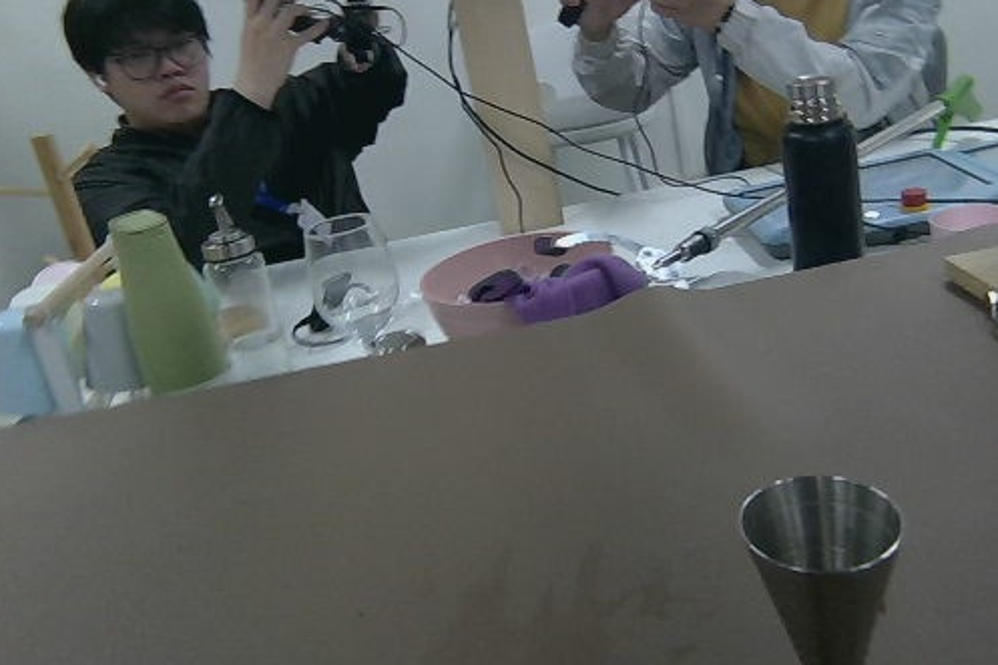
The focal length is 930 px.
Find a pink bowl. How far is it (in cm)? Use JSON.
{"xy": [458, 266], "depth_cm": 99.0}
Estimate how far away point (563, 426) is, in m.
0.59
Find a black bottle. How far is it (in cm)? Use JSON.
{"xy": [820, 145], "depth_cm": 86.3}
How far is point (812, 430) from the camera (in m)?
0.54
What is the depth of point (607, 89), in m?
1.65
